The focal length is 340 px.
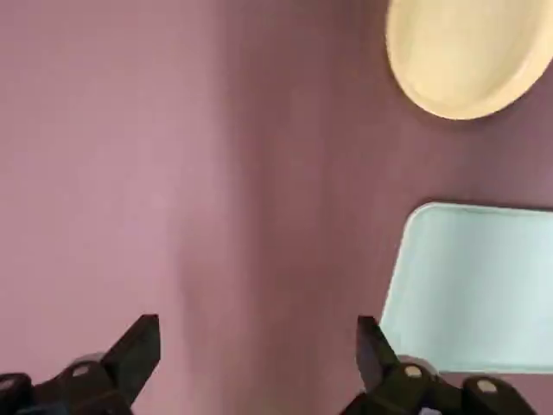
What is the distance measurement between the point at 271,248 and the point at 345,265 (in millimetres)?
101

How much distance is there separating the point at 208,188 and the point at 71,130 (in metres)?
0.159

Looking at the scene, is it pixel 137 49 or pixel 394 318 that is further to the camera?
pixel 394 318

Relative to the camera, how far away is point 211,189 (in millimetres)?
395

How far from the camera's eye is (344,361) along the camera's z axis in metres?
0.502

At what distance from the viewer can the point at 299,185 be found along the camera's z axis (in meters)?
0.401

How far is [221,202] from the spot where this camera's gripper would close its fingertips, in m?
0.260

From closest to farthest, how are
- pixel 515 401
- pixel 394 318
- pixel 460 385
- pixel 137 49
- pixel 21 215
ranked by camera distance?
pixel 515 401 < pixel 137 49 < pixel 21 215 < pixel 394 318 < pixel 460 385

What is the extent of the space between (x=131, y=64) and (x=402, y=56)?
0.925 feet

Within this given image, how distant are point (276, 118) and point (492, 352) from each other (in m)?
0.484

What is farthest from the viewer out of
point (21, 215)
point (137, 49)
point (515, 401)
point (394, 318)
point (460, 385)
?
point (460, 385)

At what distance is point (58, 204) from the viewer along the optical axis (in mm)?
389

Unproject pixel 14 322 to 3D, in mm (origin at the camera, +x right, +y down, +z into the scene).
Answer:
(-349, 146, 440)

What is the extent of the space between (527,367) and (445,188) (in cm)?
35.3

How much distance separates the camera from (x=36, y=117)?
0.354 metres

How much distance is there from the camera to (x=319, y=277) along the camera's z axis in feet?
1.467

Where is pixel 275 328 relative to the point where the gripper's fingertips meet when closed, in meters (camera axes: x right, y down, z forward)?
(0.004, 0.112, 0.315)

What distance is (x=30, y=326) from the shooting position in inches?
17.47

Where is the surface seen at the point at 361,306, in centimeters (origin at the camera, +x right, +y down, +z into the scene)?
(11.7, 13.2, 46.8)

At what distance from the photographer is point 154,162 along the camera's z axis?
37.9 cm

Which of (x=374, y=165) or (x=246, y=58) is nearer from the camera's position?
(x=246, y=58)

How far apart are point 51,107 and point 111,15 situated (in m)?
0.116

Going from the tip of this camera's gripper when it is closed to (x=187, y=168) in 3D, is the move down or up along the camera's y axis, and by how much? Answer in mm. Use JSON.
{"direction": "up", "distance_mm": 101}

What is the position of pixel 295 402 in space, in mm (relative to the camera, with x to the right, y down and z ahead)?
(28, 299, 524)

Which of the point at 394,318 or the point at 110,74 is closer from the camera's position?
the point at 110,74

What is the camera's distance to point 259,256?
43.0cm

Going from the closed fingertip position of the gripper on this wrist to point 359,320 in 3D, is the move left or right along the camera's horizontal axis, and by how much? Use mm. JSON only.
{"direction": "right", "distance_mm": 41}
